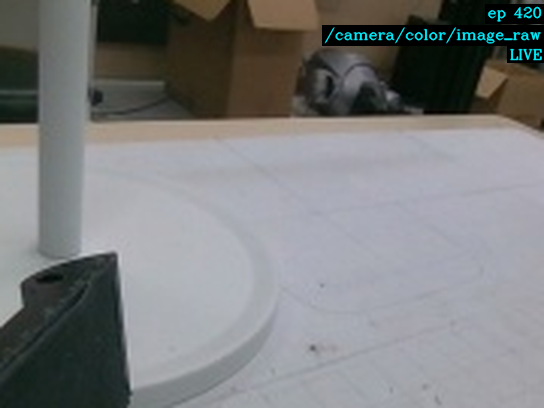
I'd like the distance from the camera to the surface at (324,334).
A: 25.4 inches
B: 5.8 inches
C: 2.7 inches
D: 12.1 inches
D

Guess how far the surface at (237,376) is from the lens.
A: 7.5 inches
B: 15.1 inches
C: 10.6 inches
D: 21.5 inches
C

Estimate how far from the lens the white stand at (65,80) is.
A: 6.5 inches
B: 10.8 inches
B

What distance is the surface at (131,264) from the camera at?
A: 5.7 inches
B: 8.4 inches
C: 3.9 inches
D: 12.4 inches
D

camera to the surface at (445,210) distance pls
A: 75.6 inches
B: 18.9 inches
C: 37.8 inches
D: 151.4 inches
B

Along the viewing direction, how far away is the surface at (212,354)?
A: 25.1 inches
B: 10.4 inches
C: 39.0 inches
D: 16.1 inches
B

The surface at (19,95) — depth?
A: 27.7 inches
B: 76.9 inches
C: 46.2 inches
C

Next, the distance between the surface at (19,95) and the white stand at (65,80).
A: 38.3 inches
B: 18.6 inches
A

